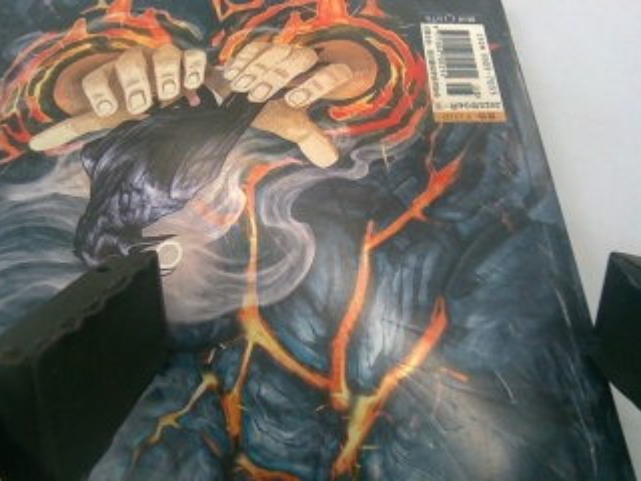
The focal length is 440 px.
**Question:** Compute the depth of the spot at pixel column 361, row 365 in camera coordinates.
(1) 15cm
(2) 9cm
**Answer:** (2) 9cm

**Question:** How far is the spot at pixel column 419, row 267 away from the spot at pixel column 473, row 127?
(1) 16cm
(2) 32cm
(3) 8cm
(4) 4cm
**Answer:** (4) 4cm

**Question:** Which is closest to the camera between the spot at pixel column 91, row 301 and the spot at pixel column 473, row 127?
(1) the spot at pixel column 473, row 127
(2) the spot at pixel column 91, row 301
**Answer:** (2) the spot at pixel column 91, row 301

**Question:** Looking at this photo, what's the depth of the spot at pixel column 121, row 97?
(1) 13cm
(2) 6cm
**Answer:** (1) 13cm

**Question:** From the camera's point of view, is the spot at pixel column 419, row 267 more than 6cm away?
(1) Yes
(2) No
**Answer:** (1) Yes

**Question:** what is distance of the spot at pixel column 7, row 295 to the camera
(1) 11cm
(2) 34cm
(3) 19cm
(4) 6cm
**Answer:** (1) 11cm

**Question:** Estimate how far from the lens the spot at pixel column 345, row 401 is.
(1) 1cm
(2) 2cm
(3) 9cm
(4) 4cm
**Answer:** (3) 9cm

